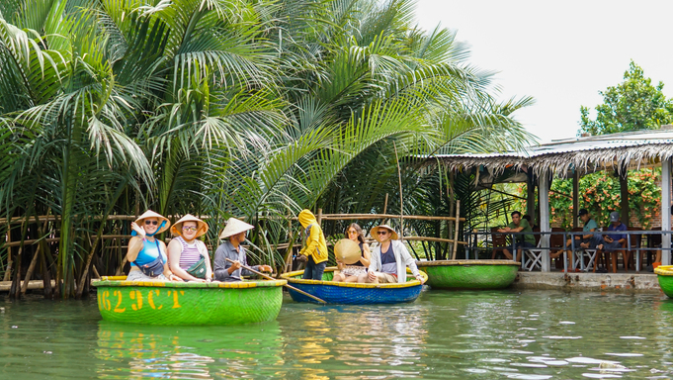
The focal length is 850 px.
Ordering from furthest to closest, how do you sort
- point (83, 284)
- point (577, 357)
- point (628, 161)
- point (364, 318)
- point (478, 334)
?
point (628, 161) → point (83, 284) → point (364, 318) → point (478, 334) → point (577, 357)

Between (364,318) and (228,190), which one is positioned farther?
(228,190)

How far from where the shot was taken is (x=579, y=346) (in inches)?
304

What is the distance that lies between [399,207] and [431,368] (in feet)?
33.8

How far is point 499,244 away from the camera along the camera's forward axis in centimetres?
1820

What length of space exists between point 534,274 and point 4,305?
385 inches

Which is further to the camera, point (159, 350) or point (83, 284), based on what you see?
point (83, 284)

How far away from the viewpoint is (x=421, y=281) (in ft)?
39.5

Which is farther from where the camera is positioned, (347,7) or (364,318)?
(347,7)

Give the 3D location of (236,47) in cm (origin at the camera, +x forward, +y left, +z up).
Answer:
(1187, 140, 201)

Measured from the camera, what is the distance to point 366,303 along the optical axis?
11895mm

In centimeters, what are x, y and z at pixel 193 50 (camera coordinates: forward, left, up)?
(1188, 202, 195)

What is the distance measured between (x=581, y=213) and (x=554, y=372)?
10.8 m

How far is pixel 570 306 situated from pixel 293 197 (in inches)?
181

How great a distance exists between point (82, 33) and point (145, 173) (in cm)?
214

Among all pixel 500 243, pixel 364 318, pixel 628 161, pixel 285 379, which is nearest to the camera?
pixel 285 379

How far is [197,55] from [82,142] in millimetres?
1978

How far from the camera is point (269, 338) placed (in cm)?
820

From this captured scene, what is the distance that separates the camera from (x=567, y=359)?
22.9 ft

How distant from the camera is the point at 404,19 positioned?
679 inches

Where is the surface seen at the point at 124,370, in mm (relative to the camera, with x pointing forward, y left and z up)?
(6227, 1567, -1330)

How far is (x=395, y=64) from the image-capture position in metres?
14.6

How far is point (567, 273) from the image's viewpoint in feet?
51.9
